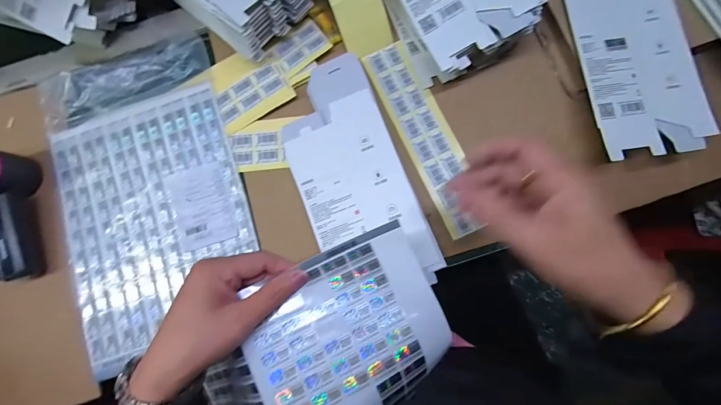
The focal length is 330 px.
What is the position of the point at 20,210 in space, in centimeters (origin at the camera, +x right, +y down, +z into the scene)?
(-41.3, 1.0, 40.0)

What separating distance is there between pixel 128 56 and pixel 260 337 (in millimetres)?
416

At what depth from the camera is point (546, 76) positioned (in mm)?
413

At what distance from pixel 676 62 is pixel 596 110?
10.8cm

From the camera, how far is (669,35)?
38.0 centimetres

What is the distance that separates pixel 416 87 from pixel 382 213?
0.175m

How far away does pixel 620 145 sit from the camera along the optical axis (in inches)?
14.06

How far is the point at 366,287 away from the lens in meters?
0.302

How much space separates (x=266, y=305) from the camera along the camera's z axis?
27.7cm

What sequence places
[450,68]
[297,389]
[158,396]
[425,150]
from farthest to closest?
[425,150] > [450,68] > [297,389] > [158,396]

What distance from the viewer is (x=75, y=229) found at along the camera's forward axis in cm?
41.1

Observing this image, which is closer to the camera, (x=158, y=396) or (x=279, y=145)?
(x=158, y=396)

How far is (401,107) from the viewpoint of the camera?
16.52 inches

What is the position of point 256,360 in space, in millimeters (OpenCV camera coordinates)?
(-88, 134, 279)

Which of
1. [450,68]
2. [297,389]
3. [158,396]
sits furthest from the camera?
[450,68]

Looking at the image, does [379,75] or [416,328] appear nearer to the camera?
[416,328]

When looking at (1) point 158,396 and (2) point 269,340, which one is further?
(2) point 269,340

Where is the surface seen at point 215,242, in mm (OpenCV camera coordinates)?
(-178, 49, 406)

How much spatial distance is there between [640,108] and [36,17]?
69.6 cm

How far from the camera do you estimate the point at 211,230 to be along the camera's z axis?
1.343ft

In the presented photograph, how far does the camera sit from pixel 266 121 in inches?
16.67

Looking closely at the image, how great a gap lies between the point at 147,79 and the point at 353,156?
0.995 ft

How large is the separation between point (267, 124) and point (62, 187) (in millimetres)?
276
